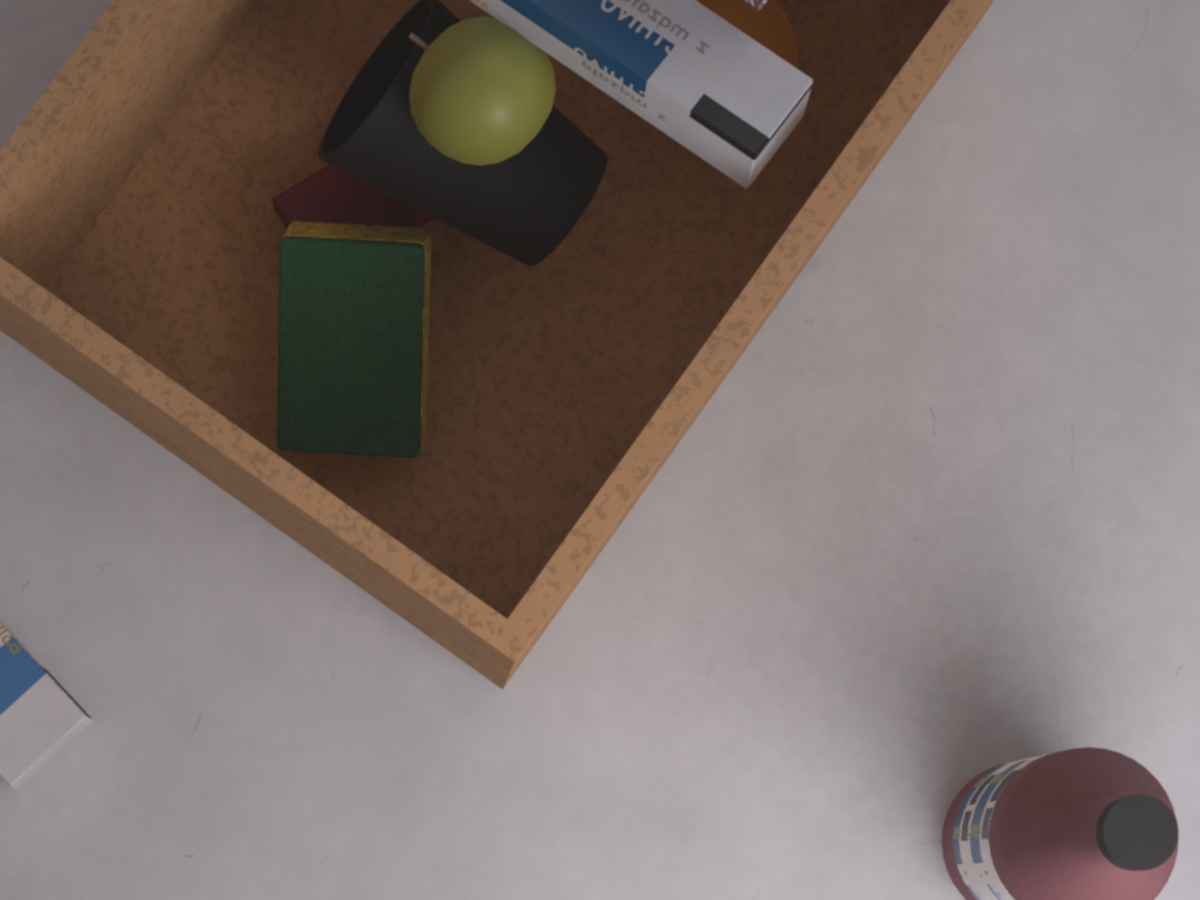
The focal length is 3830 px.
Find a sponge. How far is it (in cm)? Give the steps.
Location: (353, 339)
Edge pixels: (350, 454), (355, 225)
Size in pixels = √((355 − 350)² + (454 − 225)²) = 229 px
True size ≈ 10.7 cm
Distance = focal length × true size / size in pixels = 3830 × 10.7 / 229 = 179.0 cm
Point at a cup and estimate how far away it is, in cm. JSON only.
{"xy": [444, 187], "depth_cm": 173.2}
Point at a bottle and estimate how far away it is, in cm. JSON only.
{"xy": [1062, 830], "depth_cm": 158.4}
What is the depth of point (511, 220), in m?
1.743
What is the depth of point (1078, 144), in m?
1.852
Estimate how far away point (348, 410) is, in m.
1.776
